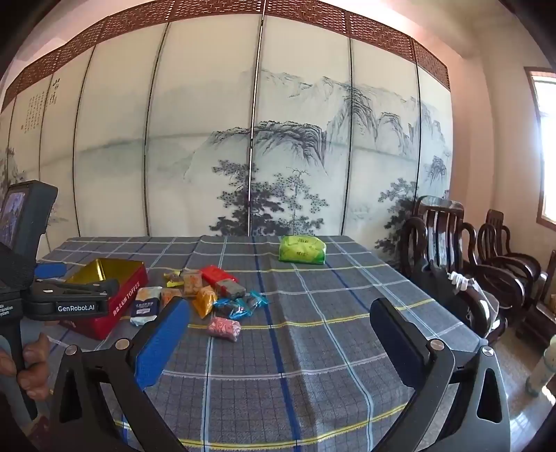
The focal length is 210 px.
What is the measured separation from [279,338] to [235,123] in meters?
0.835

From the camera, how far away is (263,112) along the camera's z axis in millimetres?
820

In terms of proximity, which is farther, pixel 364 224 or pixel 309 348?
pixel 364 224

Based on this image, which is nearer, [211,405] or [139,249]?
[211,405]

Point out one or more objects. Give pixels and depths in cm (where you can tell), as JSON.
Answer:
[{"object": "folding screen", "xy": [38, 104]}, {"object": "red tin", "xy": [120, 308], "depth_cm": 31.8}]

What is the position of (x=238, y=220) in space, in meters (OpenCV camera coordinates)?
(-0.184, -0.068, 0.951)

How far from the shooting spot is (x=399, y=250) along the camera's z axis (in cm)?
121.8

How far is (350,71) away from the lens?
2.730 feet

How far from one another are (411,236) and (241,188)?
0.995 m

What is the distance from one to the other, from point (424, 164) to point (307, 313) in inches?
49.20

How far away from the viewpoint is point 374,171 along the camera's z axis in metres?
1.035

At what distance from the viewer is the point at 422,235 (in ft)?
3.130

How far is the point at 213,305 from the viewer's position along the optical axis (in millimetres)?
383

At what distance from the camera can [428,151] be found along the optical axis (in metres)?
1.051

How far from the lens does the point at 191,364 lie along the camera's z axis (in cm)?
25.5

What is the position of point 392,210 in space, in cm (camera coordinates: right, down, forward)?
(66.6, -15.0, 112.4)

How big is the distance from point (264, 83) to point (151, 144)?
0.579 m

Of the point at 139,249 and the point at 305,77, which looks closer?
the point at 139,249
